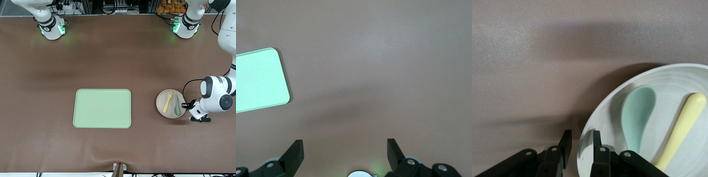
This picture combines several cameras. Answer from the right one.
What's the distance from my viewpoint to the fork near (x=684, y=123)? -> About 172 mm.
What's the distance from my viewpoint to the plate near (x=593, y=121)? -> About 150 mm.
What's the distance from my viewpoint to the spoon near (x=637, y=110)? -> About 150 mm.
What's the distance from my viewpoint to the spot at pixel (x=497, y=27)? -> About 124 mm.
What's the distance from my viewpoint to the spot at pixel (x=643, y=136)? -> About 180 mm.
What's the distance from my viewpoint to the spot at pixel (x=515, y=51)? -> About 132 mm.
